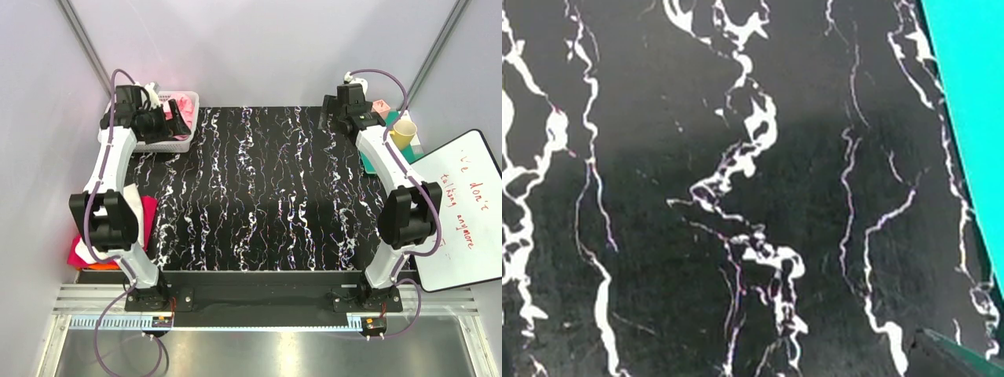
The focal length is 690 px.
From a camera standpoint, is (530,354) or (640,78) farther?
(640,78)

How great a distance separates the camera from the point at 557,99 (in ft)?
1.19

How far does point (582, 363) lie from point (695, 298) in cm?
6.7

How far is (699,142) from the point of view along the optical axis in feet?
1.18

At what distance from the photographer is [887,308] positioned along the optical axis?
34.9 centimetres

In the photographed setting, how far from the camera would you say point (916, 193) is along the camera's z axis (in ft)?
1.18

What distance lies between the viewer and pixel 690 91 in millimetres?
364

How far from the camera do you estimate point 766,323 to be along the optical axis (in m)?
0.35

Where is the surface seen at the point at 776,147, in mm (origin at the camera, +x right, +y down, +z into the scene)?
(12, -20, 360)

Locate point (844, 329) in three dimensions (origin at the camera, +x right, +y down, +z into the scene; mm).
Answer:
(46, 71, 347)

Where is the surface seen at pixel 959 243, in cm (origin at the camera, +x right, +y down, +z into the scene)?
(10.3, 2.8, 35.5)

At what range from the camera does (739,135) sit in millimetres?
361

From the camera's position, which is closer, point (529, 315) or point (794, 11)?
point (529, 315)

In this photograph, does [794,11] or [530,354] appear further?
[794,11]

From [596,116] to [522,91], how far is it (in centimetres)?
4.2

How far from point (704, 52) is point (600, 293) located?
0.444 ft

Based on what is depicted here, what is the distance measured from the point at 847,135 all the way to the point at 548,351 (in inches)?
7.41

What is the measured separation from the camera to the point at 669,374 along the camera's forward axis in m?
0.34

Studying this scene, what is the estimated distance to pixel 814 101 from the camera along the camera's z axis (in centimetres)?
36.4

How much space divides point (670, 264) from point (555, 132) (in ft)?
0.30

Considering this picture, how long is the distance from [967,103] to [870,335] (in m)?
0.13
